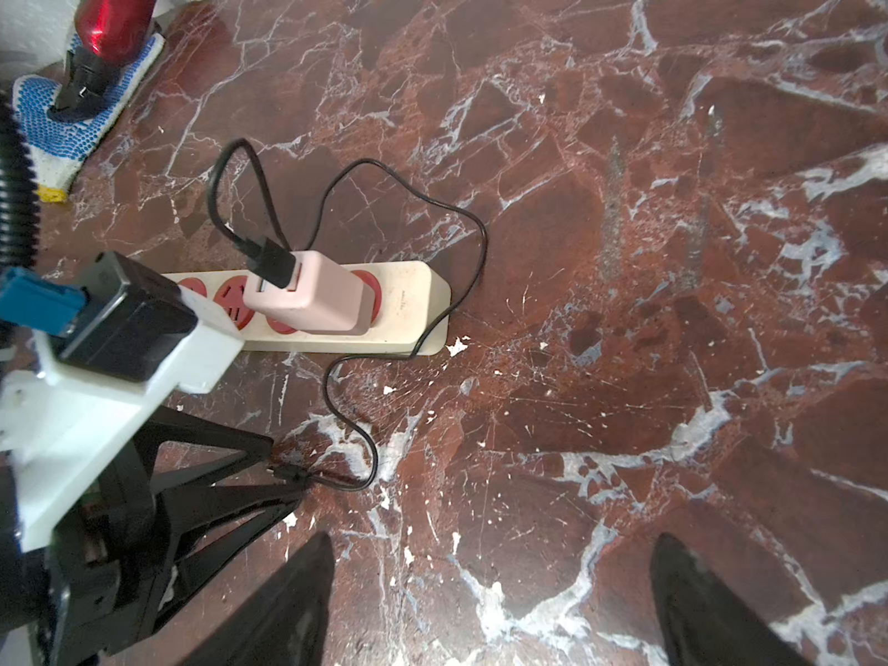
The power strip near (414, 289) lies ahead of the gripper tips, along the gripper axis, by 14cm.
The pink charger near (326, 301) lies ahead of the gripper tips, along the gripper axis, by 10cm.
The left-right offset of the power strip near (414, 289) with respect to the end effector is 4cm to the left.
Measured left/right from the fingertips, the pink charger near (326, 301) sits 8cm to the left.
